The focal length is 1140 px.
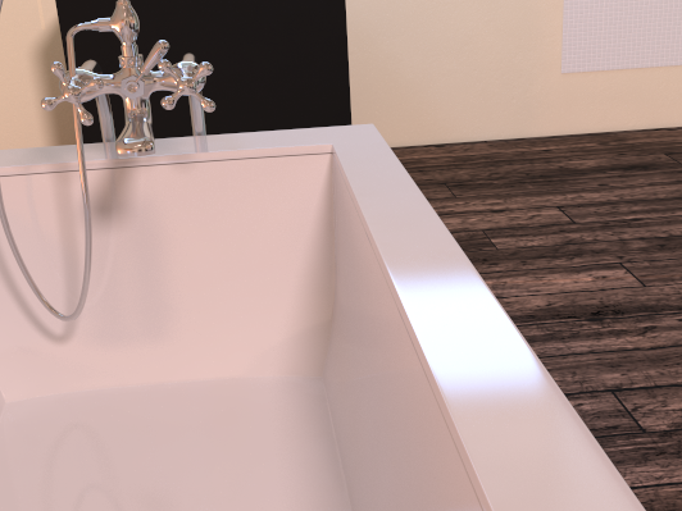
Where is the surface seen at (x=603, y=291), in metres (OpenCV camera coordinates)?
(0.70, 0.10, 3.07)

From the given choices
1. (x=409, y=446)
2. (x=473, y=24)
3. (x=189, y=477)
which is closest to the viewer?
(x=409, y=446)

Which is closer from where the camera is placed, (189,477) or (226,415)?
(189,477)

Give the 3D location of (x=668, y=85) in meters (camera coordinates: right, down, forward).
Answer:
(1.38, -0.71, 4.94)

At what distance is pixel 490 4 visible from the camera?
4.75m

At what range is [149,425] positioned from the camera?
5.68 feet

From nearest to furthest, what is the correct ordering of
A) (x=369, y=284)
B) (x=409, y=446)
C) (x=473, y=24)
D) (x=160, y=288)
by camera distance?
(x=409, y=446)
(x=369, y=284)
(x=160, y=288)
(x=473, y=24)

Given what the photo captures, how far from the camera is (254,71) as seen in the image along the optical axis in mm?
3619

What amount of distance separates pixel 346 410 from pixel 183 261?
0.42m

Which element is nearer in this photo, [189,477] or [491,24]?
[189,477]

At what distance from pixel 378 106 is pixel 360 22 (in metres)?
0.35

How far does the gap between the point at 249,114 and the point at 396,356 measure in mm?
2546

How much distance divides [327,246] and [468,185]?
7.84 ft

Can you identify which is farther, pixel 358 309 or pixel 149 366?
pixel 149 366

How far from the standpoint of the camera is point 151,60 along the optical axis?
1621 mm

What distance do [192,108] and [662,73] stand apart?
338 centimetres

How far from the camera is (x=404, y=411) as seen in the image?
1.16 metres

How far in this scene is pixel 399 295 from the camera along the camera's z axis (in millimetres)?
1161

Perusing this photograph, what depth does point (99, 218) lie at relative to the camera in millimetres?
1859

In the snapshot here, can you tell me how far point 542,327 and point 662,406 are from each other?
51 centimetres

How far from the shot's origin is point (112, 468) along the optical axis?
5.26 ft

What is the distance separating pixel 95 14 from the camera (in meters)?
3.51

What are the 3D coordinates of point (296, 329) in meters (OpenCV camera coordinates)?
(-0.07, 0.12, 1.90)
